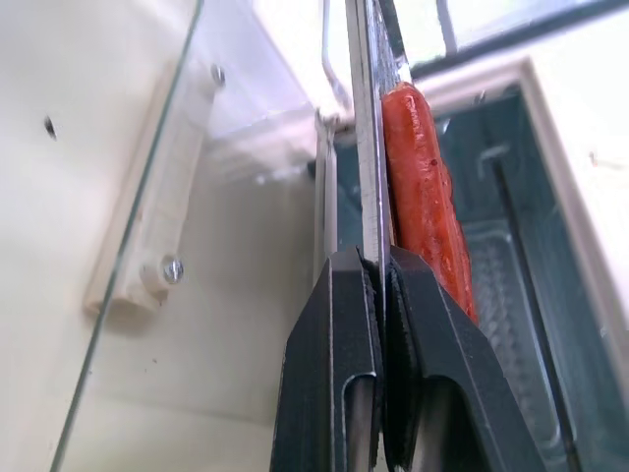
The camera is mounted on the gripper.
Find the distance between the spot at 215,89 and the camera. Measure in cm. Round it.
About 27 cm.

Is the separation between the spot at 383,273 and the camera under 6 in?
Yes.

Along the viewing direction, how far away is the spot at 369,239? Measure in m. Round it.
About 0.08 m.

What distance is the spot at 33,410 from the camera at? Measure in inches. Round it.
About 5 in.

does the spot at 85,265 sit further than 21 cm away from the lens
No.

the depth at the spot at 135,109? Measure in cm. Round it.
About 19 cm.

